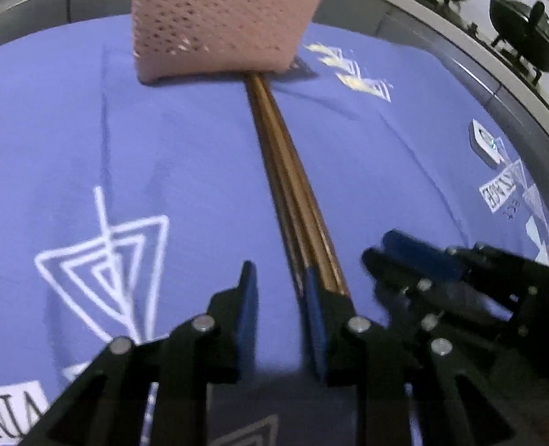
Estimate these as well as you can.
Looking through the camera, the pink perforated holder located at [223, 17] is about 164 mm away.
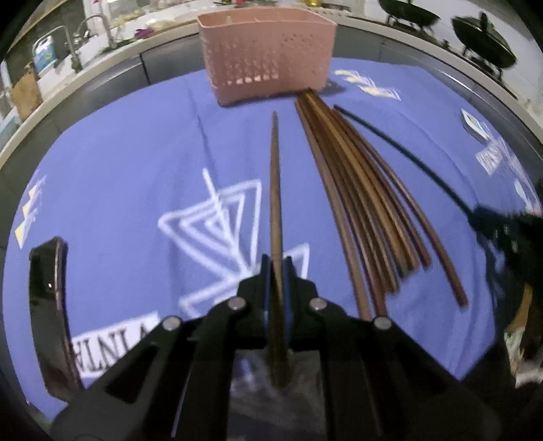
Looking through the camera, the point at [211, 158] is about 172 mm away.
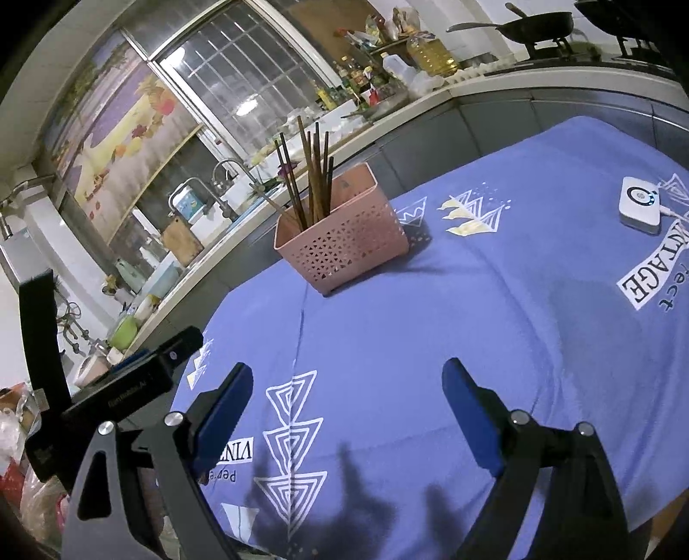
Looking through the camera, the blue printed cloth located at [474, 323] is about 222 mm away.
